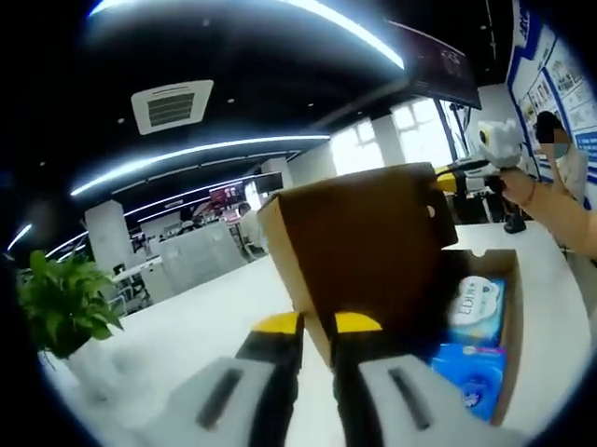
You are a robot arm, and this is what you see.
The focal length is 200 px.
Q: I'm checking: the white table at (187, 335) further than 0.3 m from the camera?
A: Yes
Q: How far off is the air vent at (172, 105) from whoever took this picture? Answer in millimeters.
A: 1458 mm
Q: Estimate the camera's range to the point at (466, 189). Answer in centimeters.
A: 23.1 cm
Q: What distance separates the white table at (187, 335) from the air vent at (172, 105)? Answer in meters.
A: 2.341 m
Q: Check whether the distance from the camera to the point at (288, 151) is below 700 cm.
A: Yes
